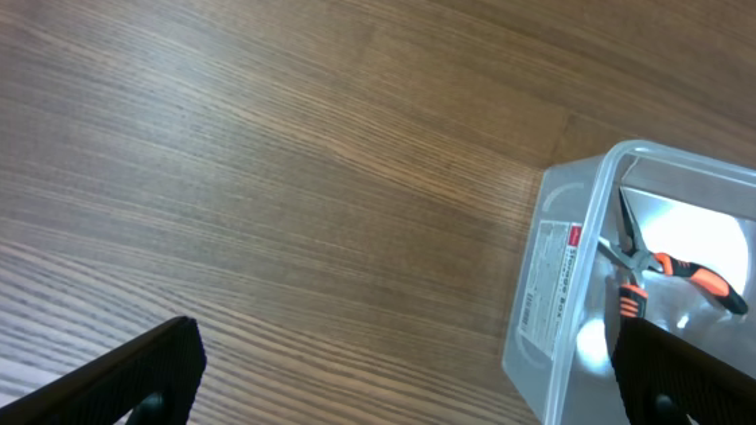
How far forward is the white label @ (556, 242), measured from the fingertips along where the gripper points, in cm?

16.2

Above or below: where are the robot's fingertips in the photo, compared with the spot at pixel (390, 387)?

above

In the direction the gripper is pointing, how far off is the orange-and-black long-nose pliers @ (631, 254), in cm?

20.9

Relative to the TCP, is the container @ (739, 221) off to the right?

yep

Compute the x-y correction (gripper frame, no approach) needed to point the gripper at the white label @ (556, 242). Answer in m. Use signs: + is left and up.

-0.092, -0.083

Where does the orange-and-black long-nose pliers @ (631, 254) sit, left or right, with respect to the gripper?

right

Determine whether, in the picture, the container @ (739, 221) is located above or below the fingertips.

above

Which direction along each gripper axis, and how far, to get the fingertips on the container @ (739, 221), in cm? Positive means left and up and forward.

-27.7, -11.7, 24.6

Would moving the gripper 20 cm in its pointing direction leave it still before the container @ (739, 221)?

yep

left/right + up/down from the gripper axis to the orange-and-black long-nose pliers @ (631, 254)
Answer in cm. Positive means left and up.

-17.0, -12.5

